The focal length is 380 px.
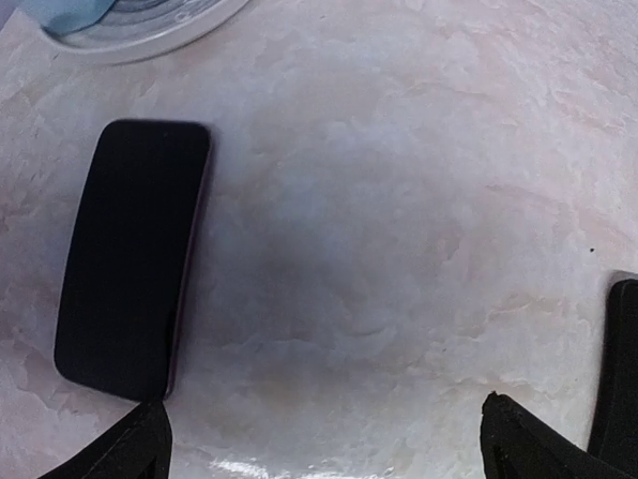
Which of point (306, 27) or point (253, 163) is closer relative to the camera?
point (253, 163)

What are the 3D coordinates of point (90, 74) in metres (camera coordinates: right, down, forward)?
(-0.155, -0.112, 0.207)

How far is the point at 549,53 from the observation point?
23.1 cm

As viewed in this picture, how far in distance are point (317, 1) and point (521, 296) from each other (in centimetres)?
23.0

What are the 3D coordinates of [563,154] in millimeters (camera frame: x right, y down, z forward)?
(162, -56, 210)

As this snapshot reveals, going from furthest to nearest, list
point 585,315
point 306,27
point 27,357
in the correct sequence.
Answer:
point 306,27 > point 585,315 > point 27,357

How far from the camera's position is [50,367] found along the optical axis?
166 mm

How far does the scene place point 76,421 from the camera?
0.16m

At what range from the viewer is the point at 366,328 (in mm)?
181

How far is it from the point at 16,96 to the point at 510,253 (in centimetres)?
34.9

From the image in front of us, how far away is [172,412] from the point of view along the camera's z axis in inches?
6.54

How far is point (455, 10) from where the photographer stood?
233 millimetres

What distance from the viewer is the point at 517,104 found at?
0.710 ft

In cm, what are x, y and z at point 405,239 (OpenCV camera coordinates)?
(4.4, 0.0, 19.2)

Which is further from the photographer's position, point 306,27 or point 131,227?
point 306,27

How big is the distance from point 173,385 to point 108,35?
0.732ft

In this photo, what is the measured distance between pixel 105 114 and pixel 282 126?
113 mm

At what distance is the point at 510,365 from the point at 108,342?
20.9 centimetres

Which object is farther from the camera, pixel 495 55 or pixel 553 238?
pixel 495 55

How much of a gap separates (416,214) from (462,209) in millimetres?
28

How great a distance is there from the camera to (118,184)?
0.592 feet

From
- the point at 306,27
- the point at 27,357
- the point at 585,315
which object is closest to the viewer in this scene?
the point at 27,357

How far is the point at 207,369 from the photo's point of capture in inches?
6.78
